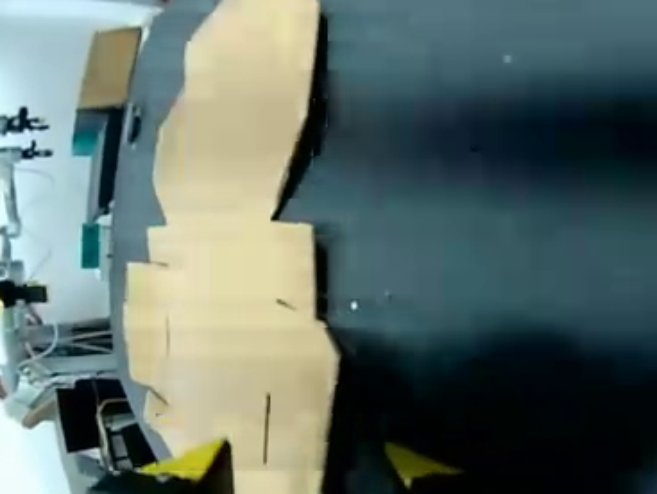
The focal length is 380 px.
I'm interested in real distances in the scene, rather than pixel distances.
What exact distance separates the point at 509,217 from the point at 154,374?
381mm

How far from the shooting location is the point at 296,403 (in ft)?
0.52

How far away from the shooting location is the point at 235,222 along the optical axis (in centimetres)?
21.3

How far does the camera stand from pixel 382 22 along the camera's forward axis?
13.0cm

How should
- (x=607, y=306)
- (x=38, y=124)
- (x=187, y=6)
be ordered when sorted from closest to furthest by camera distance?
(x=607, y=306), (x=187, y=6), (x=38, y=124)

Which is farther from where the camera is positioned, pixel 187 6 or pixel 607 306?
pixel 187 6

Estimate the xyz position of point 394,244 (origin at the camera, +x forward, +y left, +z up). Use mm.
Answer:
(124, -22, 1)

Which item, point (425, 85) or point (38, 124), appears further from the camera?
point (38, 124)

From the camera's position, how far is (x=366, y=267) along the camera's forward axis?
0.438ft

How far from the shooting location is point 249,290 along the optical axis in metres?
0.20

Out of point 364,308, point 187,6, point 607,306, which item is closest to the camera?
point 607,306

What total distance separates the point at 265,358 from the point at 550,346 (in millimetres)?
138

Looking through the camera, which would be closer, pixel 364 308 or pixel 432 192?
pixel 432 192

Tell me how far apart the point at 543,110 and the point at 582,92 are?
13 mm

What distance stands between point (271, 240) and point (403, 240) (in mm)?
79

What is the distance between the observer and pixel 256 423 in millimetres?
185

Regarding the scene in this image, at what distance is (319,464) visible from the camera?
5.61 inches

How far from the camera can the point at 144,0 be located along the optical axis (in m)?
2.58

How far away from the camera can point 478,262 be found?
0.10 metres

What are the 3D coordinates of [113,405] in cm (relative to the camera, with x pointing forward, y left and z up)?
(167.6, 117.7, -84.3)

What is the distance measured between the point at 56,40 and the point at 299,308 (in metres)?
3.70

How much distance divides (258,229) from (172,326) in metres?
0.17

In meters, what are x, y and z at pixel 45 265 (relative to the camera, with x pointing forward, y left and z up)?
(2.392, 2.259, -0.071)
